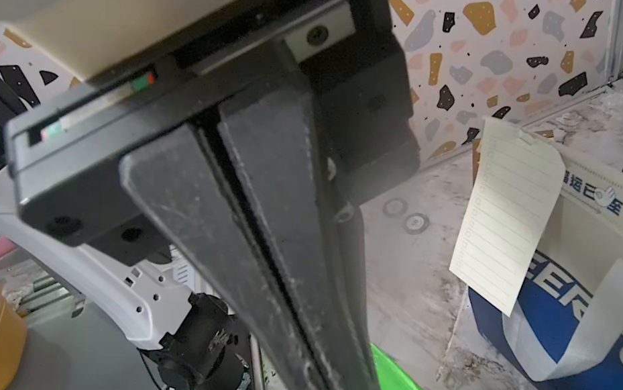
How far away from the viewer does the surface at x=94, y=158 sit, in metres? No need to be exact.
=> 0.10 m
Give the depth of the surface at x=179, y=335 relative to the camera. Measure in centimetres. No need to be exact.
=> 48 cm
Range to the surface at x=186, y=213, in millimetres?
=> 96 mm
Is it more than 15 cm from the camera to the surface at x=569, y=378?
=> Yep
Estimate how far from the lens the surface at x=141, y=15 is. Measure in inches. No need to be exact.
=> 4 in
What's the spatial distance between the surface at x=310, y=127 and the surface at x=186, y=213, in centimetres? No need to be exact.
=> 3 cm
